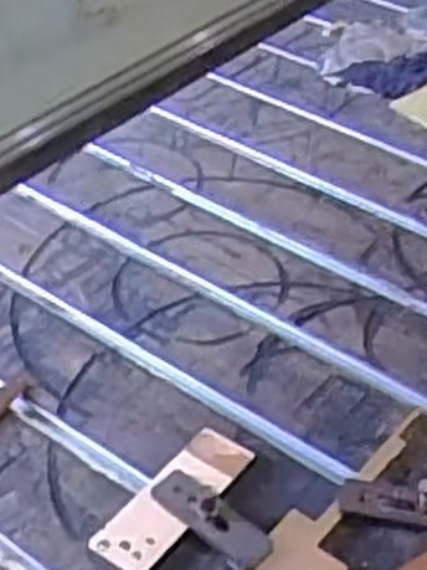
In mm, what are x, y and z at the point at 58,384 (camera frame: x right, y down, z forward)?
(-125, 81, 821)

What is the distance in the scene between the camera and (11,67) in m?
0.48

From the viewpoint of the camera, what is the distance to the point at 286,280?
0.90 metres

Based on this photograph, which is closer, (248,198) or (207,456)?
(207,456)

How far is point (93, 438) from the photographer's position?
0.78 meters

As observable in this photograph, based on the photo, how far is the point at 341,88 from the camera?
3.752 feet

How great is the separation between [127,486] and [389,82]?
0.63 meters

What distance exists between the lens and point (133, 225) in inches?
38.55

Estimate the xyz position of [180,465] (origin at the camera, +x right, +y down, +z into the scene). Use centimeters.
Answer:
(-2.4, 13.4, 73.6)

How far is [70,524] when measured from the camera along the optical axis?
0.71 meters

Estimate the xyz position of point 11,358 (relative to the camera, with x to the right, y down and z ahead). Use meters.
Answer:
(-0.167, 0.061, 0.844)

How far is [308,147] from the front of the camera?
1.06 m

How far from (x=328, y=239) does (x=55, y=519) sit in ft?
1.27

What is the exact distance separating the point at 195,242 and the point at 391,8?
19.88 inches

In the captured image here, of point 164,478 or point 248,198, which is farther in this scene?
point 248,198

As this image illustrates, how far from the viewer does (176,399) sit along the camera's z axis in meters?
0.80

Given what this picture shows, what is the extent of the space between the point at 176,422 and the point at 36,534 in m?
0.14

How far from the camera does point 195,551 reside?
683 millimetres

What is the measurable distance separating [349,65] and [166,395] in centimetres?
54.6

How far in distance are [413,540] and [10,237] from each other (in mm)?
495
